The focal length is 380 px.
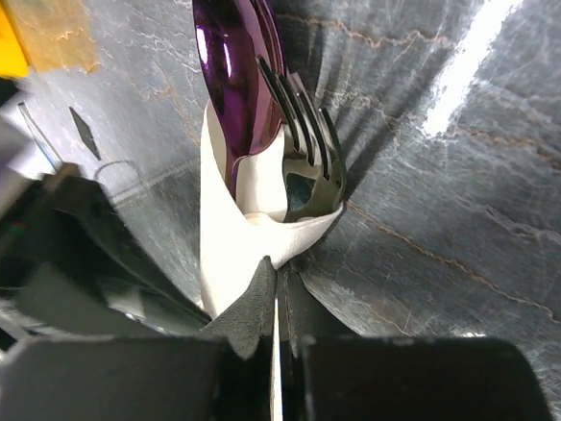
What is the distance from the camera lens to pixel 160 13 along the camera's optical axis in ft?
0.449

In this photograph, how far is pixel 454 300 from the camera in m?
0.094

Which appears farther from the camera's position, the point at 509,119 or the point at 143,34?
the point at 143,34

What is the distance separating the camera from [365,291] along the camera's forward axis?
0.122 m

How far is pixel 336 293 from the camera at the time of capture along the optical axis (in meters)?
0.136

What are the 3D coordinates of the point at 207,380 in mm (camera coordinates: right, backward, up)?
(-6, -32, -15)

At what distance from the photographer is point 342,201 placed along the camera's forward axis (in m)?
0.108

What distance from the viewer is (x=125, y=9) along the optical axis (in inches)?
6.18

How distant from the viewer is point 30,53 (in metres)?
0.349

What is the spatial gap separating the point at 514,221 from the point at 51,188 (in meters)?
0.173

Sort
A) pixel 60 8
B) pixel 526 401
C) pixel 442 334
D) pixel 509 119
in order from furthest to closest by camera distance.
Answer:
pixel 60 8, pixel 442 334, pixel 509 119, pixel 526 401

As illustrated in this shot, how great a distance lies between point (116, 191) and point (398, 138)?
1.062 feet

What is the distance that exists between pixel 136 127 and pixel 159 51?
76 millimetres

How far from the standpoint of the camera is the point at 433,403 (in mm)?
30

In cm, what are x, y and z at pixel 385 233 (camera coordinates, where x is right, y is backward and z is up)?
(2.9, -10.2, -0.6)

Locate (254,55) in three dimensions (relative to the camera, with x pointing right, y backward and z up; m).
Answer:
(-0.007, -0.099, 0.041)

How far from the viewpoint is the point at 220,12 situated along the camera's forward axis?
9.6 cm

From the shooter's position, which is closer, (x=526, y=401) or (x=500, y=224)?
(x=526, y=401)

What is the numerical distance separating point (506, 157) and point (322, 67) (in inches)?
1.82

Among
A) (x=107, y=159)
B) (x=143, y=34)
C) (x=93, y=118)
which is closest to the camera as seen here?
(x=143, y=34)

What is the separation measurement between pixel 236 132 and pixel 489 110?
2.89 inches

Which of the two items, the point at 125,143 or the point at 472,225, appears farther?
the point at 125,143
